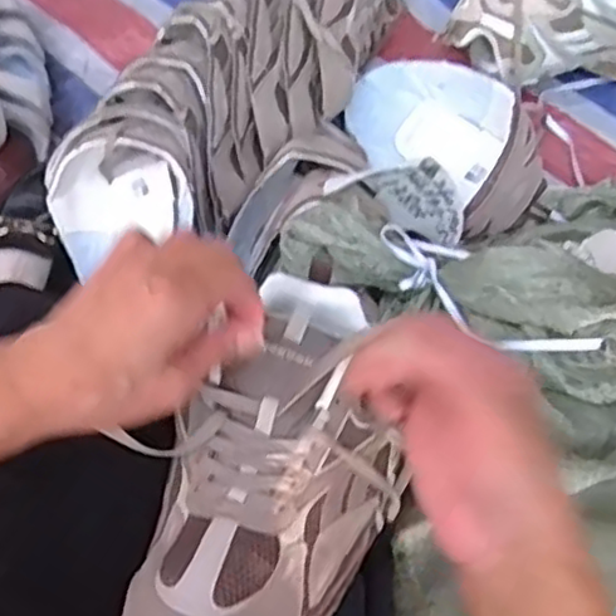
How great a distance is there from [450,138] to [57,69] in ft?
1.634

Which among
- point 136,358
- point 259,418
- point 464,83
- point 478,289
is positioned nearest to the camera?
point 136,358

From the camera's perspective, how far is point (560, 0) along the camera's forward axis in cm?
84.6

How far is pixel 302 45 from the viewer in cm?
86.0

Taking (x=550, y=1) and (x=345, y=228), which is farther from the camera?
(x=550, y=1)

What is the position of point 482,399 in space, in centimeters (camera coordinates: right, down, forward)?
(7.3, 3.8, 32.9)

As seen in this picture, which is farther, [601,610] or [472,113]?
[472,113]

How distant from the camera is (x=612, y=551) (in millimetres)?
552

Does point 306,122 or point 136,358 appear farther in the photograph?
point 306,122

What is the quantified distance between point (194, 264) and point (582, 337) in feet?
1.083

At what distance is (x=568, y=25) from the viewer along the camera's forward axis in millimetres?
859

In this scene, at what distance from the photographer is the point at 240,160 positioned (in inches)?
33.35

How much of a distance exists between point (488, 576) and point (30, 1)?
898mm

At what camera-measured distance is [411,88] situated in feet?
3.062

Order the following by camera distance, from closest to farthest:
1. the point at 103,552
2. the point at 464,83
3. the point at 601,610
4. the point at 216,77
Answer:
the point at 601,610
the point at 103,552
the point at 216,77
the point at 464,83

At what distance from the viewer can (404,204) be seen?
83.3 cm

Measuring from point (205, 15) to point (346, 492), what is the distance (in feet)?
1.830

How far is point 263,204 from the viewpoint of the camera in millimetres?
866

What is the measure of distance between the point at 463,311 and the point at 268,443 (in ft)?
0.966

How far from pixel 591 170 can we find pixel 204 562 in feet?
2.388

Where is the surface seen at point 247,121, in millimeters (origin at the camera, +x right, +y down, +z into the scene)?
(-65, -196, 845)

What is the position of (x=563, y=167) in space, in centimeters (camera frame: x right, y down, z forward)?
(29.4, -16.0, 93.0)

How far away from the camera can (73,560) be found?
49.2 centimetres
